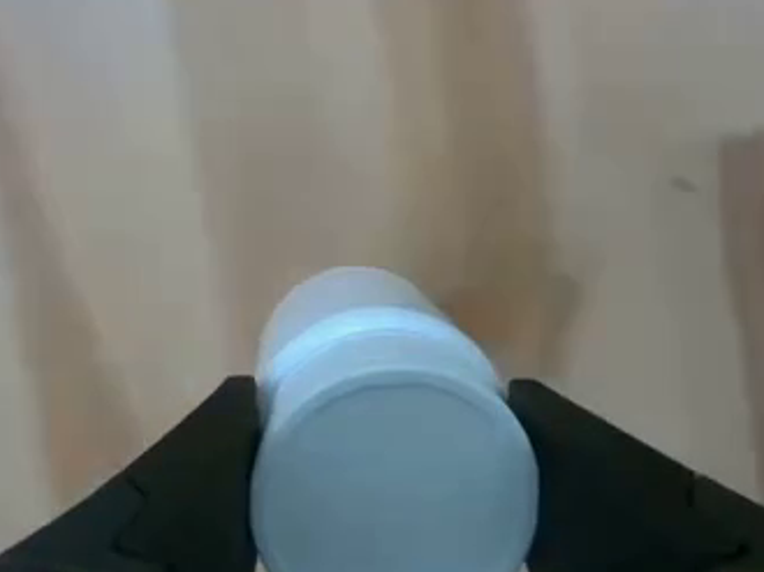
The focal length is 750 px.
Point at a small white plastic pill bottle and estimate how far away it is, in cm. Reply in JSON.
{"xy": [392, 482], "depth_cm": 8.7}
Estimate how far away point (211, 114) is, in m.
0.164
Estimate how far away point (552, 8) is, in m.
0.164
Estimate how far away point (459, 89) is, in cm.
16.6
